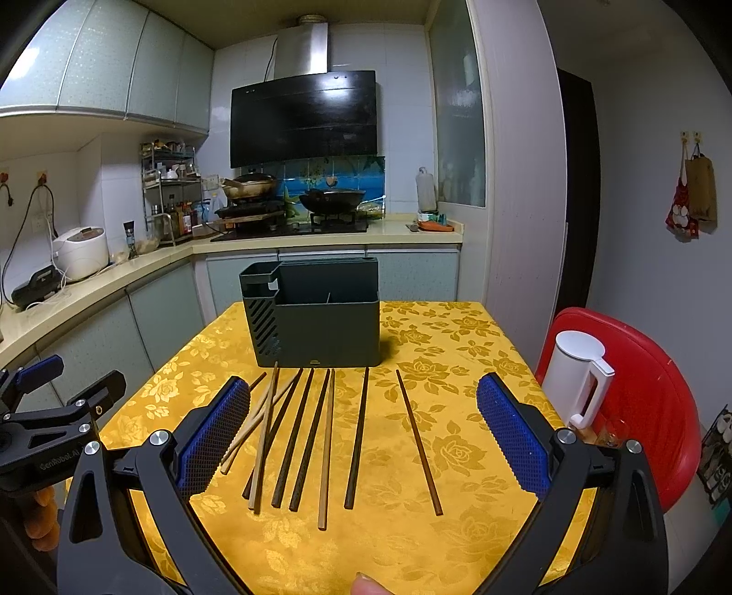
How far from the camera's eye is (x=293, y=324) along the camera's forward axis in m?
0.420

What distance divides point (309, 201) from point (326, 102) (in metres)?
0.614

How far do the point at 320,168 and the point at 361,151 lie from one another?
284 millimetres

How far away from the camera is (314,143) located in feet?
4.370

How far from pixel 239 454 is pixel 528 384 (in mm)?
419

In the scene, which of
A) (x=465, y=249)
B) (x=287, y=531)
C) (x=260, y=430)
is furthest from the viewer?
(x=465, y=249)

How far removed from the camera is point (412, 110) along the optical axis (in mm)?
1356

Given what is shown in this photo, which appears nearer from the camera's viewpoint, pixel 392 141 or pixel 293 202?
pixel 392 141

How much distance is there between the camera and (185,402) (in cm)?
35.1

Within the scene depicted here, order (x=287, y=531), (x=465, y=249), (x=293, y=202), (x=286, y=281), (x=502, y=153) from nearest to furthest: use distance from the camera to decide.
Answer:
(x=287, y=531) → (x=286, y=281) → (x=502, y=153) → (x=465, y=249) → (x=293, y=202)

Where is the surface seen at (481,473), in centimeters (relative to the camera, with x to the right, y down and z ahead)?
(12.8, 18.6, 24.2)

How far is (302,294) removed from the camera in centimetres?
44.8

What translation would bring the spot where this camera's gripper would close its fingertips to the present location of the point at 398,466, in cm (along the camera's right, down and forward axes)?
(3.7, 14.3, 13.7)

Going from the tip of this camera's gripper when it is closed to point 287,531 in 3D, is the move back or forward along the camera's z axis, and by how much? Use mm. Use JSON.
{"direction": "forward", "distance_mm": 60}

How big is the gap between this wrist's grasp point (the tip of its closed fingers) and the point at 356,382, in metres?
0.298

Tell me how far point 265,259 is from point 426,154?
108.0 cm

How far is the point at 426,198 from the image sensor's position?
142.6 cm

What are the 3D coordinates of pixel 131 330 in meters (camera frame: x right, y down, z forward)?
(-0.809, 0.104, 0.733)

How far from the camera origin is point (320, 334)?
0.427 metres

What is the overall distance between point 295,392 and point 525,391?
345mm

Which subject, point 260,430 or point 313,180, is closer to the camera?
point 260,430

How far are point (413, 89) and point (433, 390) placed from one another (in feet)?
5.456

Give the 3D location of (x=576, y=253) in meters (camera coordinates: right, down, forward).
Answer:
(1.504, -0.336, 1.554)

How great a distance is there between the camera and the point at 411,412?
0.347 m

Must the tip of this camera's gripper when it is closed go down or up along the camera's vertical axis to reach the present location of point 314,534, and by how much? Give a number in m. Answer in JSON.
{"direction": "down", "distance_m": 0.176}

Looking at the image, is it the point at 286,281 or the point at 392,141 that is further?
the point at 392,141

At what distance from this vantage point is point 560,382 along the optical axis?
0.503 m
